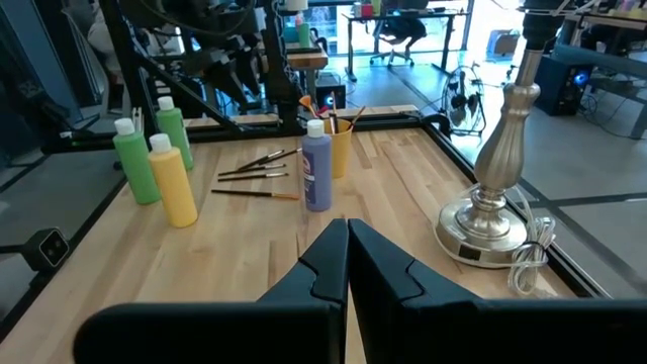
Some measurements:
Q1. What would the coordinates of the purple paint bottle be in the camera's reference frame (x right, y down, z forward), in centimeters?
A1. (-1.0, -6.1, 53.2)

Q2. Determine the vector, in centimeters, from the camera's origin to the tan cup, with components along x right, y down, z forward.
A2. (3.8, -8.3, 63.8)

